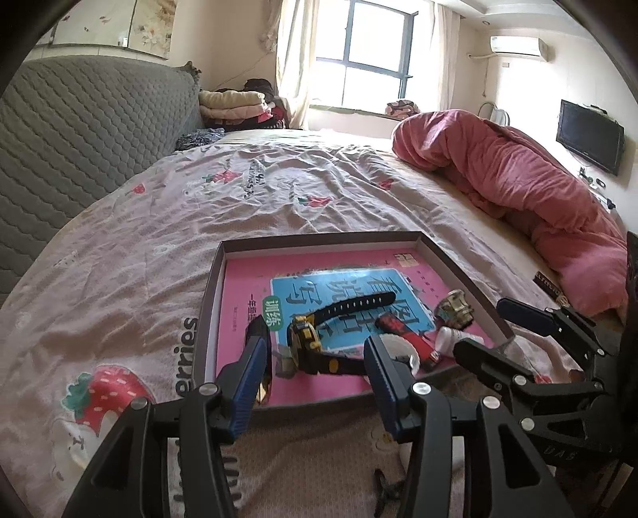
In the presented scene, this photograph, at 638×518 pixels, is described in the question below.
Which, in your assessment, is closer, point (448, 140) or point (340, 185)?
point (340, 185)

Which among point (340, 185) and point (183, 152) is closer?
point (340, 185)

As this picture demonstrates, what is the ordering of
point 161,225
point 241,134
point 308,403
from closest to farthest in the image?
point 308,403 < point 161,225 < point 241,134

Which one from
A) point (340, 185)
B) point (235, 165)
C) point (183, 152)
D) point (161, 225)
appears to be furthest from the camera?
point (183, 152)

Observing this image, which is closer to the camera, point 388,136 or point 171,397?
point 171,397

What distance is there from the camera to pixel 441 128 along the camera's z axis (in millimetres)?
661

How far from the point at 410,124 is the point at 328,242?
2.860 feet

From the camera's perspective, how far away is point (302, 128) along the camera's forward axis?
2.146 metres

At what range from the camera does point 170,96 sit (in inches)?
33.55

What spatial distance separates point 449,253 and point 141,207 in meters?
0.631

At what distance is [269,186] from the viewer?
1.679ft

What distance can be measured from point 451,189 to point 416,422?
0.902 meters

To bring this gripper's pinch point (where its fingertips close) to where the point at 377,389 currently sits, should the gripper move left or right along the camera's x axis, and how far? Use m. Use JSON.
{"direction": "right", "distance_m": 0.025}

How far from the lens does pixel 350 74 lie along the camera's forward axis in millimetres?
2486

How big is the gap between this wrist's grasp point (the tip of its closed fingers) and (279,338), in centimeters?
10.3

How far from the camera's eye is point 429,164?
0.836 metres

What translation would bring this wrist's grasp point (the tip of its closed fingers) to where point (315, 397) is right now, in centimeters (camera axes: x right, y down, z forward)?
(-0.1, 6.0, 5.0)

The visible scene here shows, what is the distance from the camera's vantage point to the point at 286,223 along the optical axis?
40.8 cm

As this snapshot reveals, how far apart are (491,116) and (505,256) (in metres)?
3.288

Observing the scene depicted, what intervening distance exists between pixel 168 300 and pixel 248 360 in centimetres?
20.7

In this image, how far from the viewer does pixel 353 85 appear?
2599 millimetres

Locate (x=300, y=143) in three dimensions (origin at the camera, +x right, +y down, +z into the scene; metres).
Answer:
(-0.082, -0.664, 1.068)

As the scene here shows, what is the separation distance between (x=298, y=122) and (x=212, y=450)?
2648 millimetres

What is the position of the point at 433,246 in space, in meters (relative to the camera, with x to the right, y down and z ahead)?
(0.173, -0.048, 0.333)

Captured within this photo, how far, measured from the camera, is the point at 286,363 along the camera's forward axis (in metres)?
0.203

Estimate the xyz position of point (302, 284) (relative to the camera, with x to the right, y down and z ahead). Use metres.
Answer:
(-0.017, 0.007, 0.288)

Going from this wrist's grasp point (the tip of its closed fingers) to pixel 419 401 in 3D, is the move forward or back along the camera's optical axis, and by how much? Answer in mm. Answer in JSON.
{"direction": "back", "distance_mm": 60}
